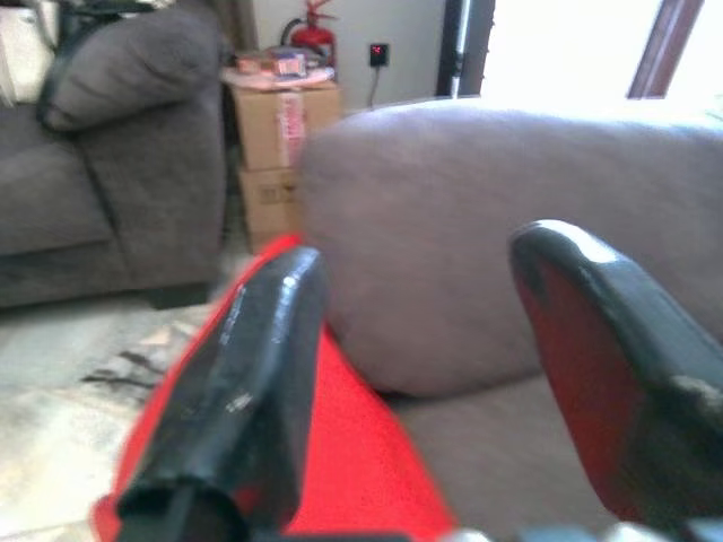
The point at (246, 194) is at a depth of 104.5 cm.
Seen from the camera, of the point at (487, 409) and the point at (103, 471) the further one is the point at (103, 471).
Along the camera's viewing axis, the point at (629, 378) is 6.1 cm out.
From where the picture was taken, the point at (308, 226) is about 35.8 cm away.
Of the point at (523, 138) and the point at (98, 321), the more remote from the camera is the point at (98, 321).
Taking depth into account, the point at (629, 378) and the point at (523, 138) are 34.6 cm apart.
